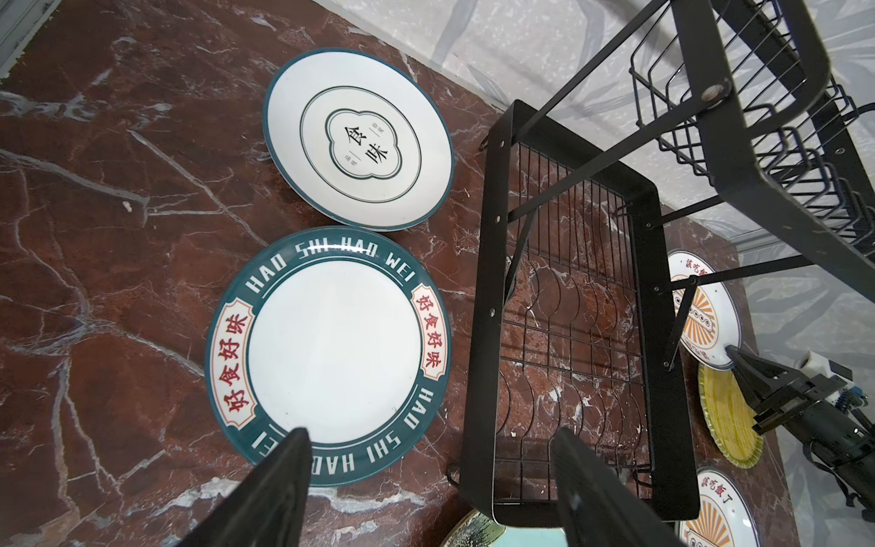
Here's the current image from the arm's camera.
- Which way must you shift to be aligned with the lettered plate at (332, 341): left or right?
- To grasp the lettered plate at (332, 341), the jaws have to slide left.
- If the hand keeps moving straight where it points, how far until the fingertips are level with the emblem plate at (365, 141)?
- The axial distance from the jaws to the emblem plate at (365, 141) is 0.301 m.
- Is the emblem plate at (365, 141) sitting left or right of the fingertips?
- The emblem plate at (365, 141) lies to the gripper's left.
- What's the gripper-frame vertical offset between the gripper's line and the emblem plate at (365, 141)?
- In the tool frame, the up-or-down offset from the tool line to the emblem plate at (365, 141) is 0.056 m up.
- how much further forward from the fingertips to the lettered plate at (332, 341)
- Only counting the approach direction, the lettered plate at (332, 341) is forward of the fingertip plane by 0.155 m.
